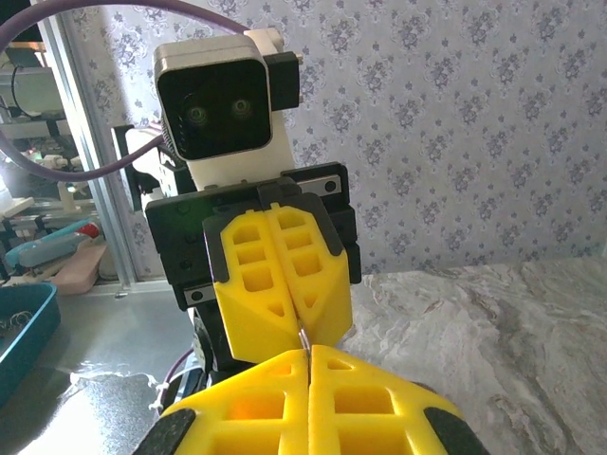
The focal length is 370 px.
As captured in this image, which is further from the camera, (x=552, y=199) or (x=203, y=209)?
(x=552, y=199)

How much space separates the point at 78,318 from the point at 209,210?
60.9 centimetres

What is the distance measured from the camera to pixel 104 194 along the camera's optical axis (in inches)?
26.05

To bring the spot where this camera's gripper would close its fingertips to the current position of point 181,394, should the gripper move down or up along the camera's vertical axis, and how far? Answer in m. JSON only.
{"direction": "down", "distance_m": 0.184}

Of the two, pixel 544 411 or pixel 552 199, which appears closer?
pixel 544 411

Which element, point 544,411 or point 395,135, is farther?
point 395,135

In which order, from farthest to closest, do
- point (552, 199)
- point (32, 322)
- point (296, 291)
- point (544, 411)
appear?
1. point (552, 199)
2. point (32, 322)
3. point (544, 411)
4. point (296, 291)

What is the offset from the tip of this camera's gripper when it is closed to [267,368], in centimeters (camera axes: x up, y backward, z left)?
(0.5, 1.3, 0.9)

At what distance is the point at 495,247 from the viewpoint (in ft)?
2.54

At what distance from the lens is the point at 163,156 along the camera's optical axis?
331 millimetres

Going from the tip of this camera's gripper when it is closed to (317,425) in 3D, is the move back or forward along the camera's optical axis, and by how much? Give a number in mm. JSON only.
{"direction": "back", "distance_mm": 34}

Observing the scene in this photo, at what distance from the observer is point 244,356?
0.445 ft

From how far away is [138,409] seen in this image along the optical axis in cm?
46.2

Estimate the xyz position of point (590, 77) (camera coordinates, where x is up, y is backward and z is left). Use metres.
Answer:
(0.265, -0.644, -0.501)

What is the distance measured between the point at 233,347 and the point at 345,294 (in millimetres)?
46

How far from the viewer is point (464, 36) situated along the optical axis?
607mm

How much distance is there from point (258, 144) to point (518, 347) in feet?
1.72

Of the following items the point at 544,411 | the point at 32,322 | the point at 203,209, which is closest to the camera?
the point at 203,209

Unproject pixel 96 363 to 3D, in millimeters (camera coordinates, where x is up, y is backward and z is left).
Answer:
(-199, -538, 305)

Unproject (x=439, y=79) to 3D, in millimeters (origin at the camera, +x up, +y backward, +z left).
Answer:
(256, -632, -232)

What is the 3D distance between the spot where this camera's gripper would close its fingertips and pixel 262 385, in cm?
2.3

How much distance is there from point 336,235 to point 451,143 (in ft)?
2.01

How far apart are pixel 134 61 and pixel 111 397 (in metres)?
0.51

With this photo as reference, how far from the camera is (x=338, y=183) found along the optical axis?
0.19 meters

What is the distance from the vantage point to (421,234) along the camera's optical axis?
0.75 meters

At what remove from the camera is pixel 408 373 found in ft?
1.61

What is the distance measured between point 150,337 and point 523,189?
2.407 ft
